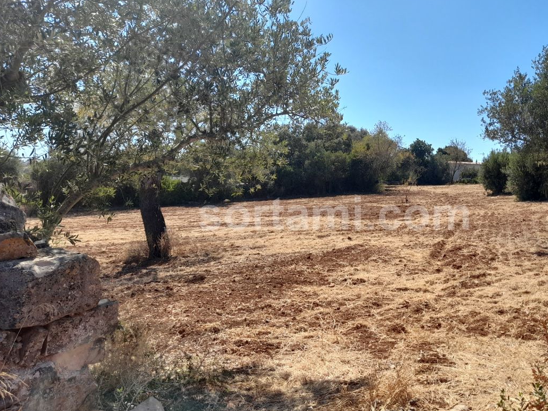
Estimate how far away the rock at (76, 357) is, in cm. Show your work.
Endpoints: (48, 360), (105, 342)
Physical size ≈ 37.1 cm
Apparent size = √((105 − 48)² + (360 − 342)²) = 60 px
Focal length ≈ 420 px
Depth = focal length × physical size ÷ apparent size = 420 × 37.1 ÷ 60 = 259.7 cm
